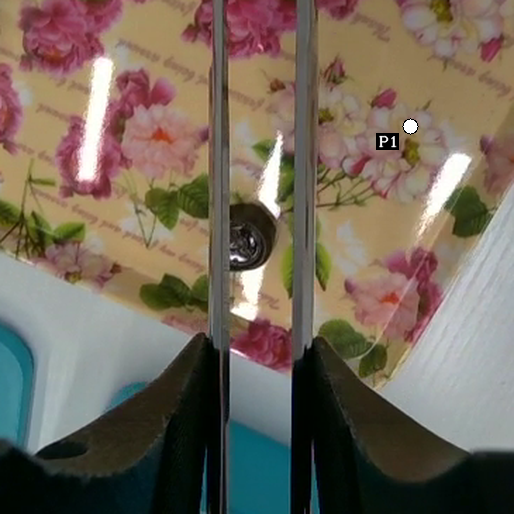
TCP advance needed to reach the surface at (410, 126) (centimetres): 10
